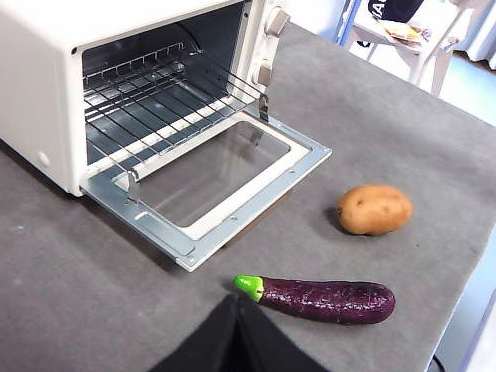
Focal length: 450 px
Would lifting the potato straight up in the picture leave it on the left side of the image?
No.

Which side edge, left or right, could the potato reach only after the longer sideways trip?
Left.

